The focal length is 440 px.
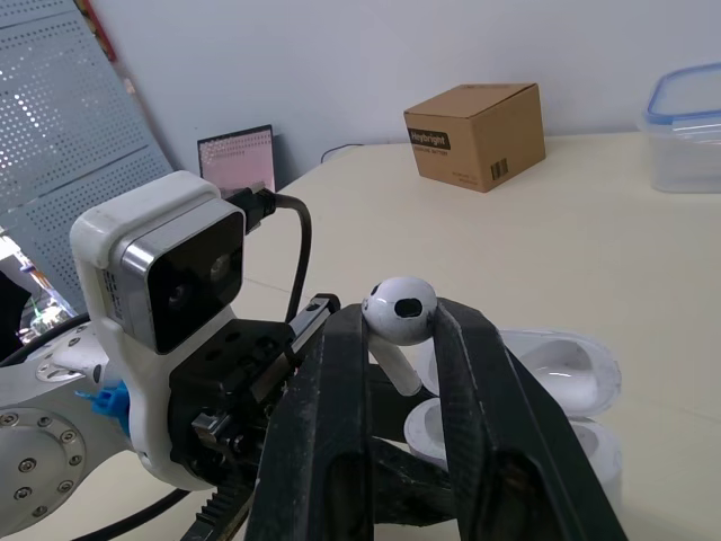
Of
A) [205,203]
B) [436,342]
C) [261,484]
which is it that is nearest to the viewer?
[261,484]

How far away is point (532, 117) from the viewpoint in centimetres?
53.1

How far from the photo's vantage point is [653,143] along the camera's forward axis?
0.407 m

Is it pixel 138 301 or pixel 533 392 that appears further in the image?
pixel 138 301

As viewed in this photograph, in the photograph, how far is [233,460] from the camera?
138mm

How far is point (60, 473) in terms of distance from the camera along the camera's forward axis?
0.180 metres

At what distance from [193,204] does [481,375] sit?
102 mm

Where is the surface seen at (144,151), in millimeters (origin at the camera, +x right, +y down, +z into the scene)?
(-624, -353, 1281)

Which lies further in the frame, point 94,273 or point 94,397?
point 94,397

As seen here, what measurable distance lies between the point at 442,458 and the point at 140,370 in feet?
0.323

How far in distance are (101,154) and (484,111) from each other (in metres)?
1.124

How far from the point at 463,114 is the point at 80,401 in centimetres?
47.3

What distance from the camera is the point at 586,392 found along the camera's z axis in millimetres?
96

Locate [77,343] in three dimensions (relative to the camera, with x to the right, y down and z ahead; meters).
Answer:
(-0.123, 0.031, 0.192)

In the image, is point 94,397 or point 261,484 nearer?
point 261,484

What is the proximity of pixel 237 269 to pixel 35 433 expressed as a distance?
0.110 meters

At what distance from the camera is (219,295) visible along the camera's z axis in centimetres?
14.5

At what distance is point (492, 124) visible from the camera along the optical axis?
51.4cm

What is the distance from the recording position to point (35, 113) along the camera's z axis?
109.7cm

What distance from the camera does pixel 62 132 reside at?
1144 mm

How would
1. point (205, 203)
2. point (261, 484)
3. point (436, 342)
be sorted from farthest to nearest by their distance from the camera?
1. point (205, 203)
2. point (436, 342)
3. point (261, 484)

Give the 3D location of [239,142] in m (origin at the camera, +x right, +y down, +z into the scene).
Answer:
(-0.286, -0.311, 1.055)

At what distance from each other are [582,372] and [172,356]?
0.406 feet
